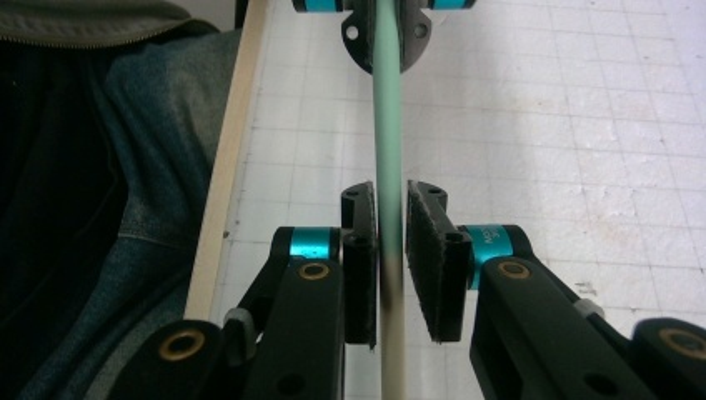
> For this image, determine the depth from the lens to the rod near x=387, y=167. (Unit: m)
Roughly 0.093 m.
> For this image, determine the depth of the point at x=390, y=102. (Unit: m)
Roughly 0.090 m.
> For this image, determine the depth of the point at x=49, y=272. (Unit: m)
Roughly 0.213 m.
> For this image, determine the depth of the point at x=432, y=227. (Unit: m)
Roughly 0.080 m.
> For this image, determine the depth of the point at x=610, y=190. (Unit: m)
Roughly 0.177 m.
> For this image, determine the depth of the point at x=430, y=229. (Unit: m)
Roughly 0.081 m.
